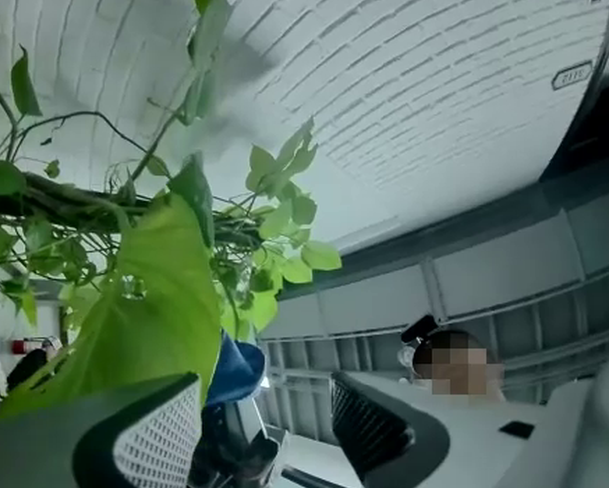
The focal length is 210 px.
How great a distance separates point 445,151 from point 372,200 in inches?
20.68

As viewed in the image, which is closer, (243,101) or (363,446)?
(363,446)

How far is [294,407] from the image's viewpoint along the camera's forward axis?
3.049m

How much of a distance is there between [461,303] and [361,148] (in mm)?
1657

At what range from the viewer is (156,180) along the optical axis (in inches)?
26.65

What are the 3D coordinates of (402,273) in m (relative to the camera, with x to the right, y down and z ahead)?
(0.981, 0.281, 2.051)

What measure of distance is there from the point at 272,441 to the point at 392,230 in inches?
87.95

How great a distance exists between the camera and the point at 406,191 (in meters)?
1.369

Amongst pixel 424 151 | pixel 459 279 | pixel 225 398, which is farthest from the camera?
pixel 459 279

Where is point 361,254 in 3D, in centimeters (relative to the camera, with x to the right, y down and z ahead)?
(73.3, 12.6, 271.0)

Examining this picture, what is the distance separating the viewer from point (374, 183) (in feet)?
3.934

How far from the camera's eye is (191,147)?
0.646 m

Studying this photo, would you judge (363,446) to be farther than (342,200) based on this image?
No

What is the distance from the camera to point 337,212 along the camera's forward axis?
1.481 metres

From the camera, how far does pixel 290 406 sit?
3.103 m

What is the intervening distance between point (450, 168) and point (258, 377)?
1.484m

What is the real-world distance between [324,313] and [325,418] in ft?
6.109

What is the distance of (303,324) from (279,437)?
8.759 feet

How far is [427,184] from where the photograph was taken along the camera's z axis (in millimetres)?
1331

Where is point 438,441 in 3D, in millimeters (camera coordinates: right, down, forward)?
(39, 52, 39)

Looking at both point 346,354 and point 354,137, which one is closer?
point 354,137

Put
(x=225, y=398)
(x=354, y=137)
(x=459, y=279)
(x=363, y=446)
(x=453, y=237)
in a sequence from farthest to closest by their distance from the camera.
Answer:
(x=453, y=237) → (x=459, y=279) → (x=354, y=137) → (x=225, y=398) → (x=363, y=446)

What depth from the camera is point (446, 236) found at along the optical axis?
7.034 feet
